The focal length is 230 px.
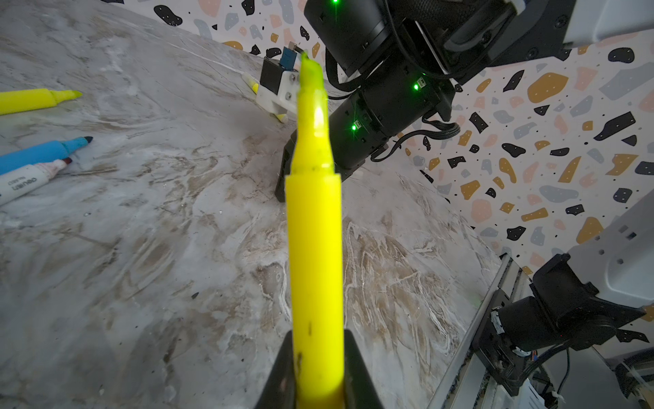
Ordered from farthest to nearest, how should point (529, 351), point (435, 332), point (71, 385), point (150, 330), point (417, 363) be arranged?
point (529, 351)
point (435, 332)
point (417, 363)
point (150, 330)
point (71, 385)

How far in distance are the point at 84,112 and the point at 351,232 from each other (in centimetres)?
33.3

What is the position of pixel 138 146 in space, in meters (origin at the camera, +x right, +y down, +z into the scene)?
(-0.200, -0.070, 0.250)

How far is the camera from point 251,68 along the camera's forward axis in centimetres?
51.7

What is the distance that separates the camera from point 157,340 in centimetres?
16.3

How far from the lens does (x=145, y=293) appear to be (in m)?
0.176

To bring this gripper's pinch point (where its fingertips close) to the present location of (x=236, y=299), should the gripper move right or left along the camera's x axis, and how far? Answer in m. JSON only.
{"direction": "left", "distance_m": 0.077}

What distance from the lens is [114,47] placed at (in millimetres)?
330

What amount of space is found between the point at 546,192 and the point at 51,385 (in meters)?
0.815

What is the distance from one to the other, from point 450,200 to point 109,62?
784 mm

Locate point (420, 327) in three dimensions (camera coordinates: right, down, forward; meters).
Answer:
(0.126, 0.135, 0.298)

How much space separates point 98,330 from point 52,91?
9.04 inches

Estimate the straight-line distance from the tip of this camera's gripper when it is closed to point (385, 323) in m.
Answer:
0.205

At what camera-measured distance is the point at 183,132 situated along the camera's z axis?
295 mm

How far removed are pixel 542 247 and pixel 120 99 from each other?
2.821 feet

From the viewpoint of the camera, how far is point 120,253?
18.3 cm

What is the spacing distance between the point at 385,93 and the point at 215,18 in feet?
1.791

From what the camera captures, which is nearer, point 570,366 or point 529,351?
point 529,351

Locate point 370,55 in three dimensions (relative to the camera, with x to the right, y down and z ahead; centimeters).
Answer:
(3.7, -11.6, 17.9)

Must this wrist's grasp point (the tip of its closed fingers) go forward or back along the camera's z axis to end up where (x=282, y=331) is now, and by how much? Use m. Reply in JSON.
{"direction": "forward", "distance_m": 0.115}

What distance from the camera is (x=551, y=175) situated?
537 millimetres

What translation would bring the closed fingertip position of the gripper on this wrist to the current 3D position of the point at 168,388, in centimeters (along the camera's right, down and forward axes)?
(-10.2, 5.6, 5.7)

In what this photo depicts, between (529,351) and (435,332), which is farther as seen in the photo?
(529,351)

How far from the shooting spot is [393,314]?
0.944 ft

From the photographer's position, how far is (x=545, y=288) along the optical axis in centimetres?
31.4

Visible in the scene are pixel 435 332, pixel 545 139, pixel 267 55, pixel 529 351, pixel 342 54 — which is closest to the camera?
pixel 342 54

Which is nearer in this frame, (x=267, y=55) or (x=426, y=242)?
(x=426, y=242)
